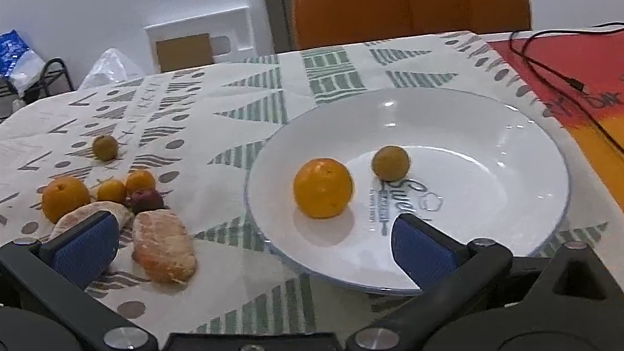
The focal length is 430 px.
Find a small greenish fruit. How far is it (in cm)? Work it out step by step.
Pixel: (391, 161)
Edges: (391, 145), (391, 182)
Size in the image = 182 - 145 = 37 px
Real size ≈ 2.6 cm
Depth = focal length × real size / size in the image = 430 × 2.6 / 37 = 30.2 cm
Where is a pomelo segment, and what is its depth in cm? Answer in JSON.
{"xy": [164, 246], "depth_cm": 25.9}
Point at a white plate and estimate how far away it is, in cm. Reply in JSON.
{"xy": [509, 147], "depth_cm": 25.7}
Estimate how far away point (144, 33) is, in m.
1.812
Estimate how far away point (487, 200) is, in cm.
24.2
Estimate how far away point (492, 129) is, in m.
0.277
